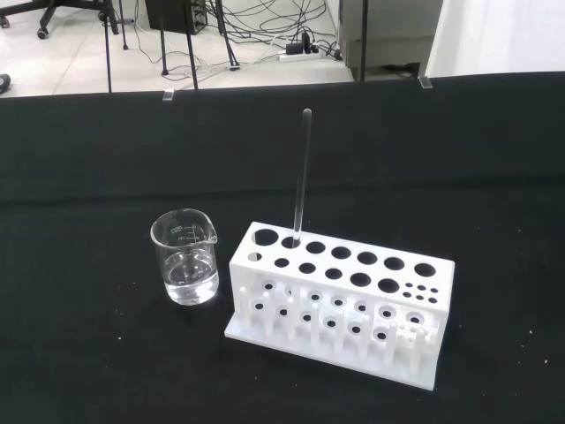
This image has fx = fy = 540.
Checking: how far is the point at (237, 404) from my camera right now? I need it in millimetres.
545 millimetres
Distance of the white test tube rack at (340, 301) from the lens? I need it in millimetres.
551 millimetres
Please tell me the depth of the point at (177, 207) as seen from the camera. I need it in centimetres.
78.4 centimetres
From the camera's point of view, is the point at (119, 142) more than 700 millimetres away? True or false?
true
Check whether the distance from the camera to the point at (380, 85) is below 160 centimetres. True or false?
true
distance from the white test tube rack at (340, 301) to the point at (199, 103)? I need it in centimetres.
59.0 centimetres
